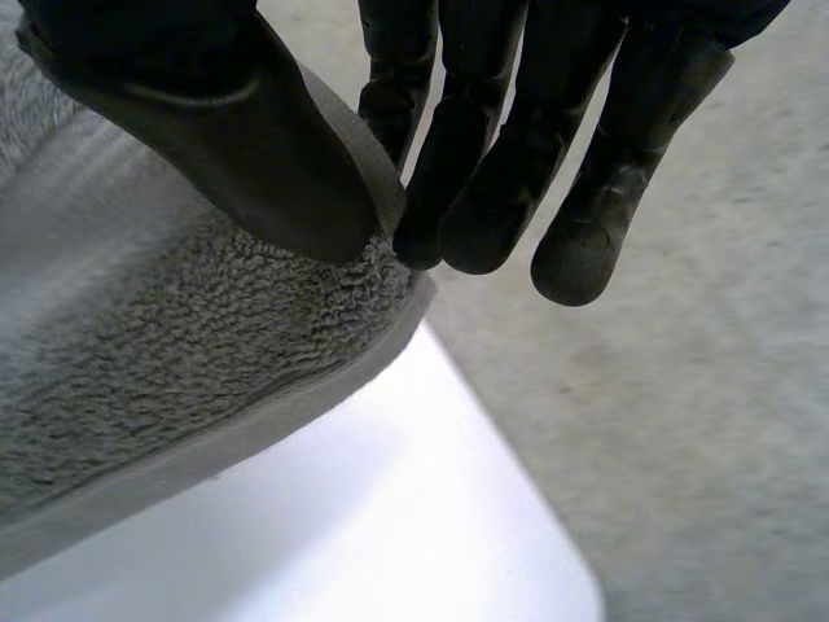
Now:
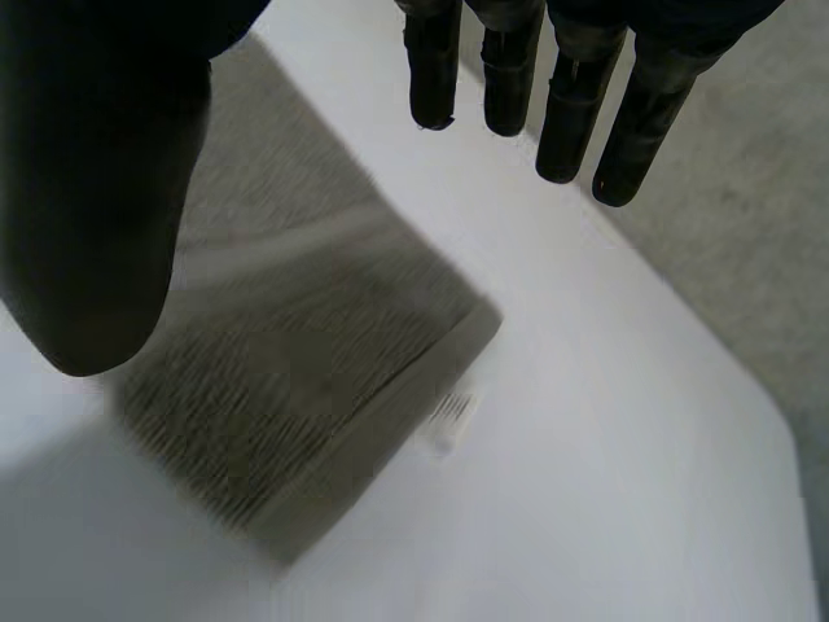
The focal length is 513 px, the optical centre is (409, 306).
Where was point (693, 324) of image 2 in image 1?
[531, 496]
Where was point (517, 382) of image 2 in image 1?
[308, 571]
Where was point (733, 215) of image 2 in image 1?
[568, 407]
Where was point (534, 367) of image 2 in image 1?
[332, 554]
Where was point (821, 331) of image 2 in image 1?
[633, 519]
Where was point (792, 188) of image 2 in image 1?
[611, 394]
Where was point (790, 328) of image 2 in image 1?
[610, 513]
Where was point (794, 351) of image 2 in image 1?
[613, 534]
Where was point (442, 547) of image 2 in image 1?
out of view
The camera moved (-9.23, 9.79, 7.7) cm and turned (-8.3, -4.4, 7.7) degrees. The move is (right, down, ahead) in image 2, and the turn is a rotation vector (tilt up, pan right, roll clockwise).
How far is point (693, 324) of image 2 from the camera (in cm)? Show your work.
In image 1: (531, 496)
Lens distortion: small
Without the rotation = (531, 496) rotated by (8.3, 4.4, -7.7) degrees = (587, 399)
Disparity in x = 587 − 693 = -106 px
Pixels from centre = 587 − 409 = 178 px
Depth = (focal length × move right − pixels from centre × move ahead) ÷ disparity = (513 × (-9.23) − 178 × 7.7) ÷ (-106) = (-4734.99 − 1370.6) ÷ (-106) = -6105.59 ÷ (-106) = 57.6 cm
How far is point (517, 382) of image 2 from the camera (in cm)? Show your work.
In image 1: (308, 571)
Lens distortion: small
Without the rotation = (308, 571) rotated by (8.3, 4.4, -7.7) degrees = (382, 489)
Disparity in x = 382 − 517 = -135 px
Pixels from centre = 382 − 409 = -27 px
Depth = (focal length × move right − pixels from centre × move ahead) ÷ disparity = (513 × (-9.23) − (-27) × 7.7) ÷ (-135) = (-4734.99 − (-207.9)) ÷ (-135) = -4527.09 ÷ (-135) = 33.5 cm
